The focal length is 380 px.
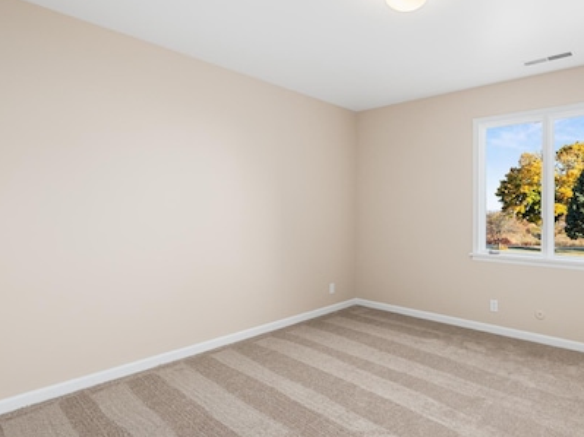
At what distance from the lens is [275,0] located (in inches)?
96.0

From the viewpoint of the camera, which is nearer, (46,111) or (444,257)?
(46,111)

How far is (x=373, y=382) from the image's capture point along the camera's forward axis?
2790 millimetres

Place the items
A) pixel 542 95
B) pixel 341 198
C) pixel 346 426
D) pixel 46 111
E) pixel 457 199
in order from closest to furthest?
pixel 346 426
pixel 46 111
pixel 542 95
pixel 457 199
pixel 341 198

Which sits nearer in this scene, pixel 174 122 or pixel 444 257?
pixel 174 122

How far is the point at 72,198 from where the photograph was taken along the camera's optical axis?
2899 millimetres

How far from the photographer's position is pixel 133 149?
125 inches

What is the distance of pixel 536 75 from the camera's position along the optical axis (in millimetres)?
3340

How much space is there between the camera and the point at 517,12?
231 cm

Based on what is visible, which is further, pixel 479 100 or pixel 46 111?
pixel 479 100

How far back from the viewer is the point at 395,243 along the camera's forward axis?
4567 mm

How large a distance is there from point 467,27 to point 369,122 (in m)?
2.33

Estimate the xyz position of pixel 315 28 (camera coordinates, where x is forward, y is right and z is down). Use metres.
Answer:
(2.77, 0.19, -1.42)

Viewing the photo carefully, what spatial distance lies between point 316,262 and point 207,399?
7.26ft

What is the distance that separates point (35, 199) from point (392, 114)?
3664mm

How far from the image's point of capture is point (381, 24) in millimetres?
2621

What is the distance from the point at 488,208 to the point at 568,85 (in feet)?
4.56

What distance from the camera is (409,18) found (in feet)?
8.23

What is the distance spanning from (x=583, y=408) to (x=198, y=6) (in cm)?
367

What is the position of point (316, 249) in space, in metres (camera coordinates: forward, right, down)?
(4.57, 0.34, 0.37)

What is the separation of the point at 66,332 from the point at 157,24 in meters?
2.30

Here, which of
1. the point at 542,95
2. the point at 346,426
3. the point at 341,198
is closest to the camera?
the point at 346,426

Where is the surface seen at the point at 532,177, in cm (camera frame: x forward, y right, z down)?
(351, 246, -42)
